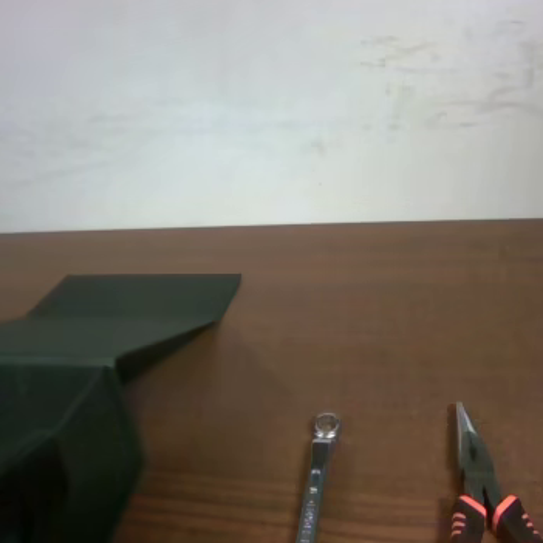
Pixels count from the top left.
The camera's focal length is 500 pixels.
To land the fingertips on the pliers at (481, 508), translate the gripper 8.9 cm to the right, 14.3 cm down and 11.1 cm forward.
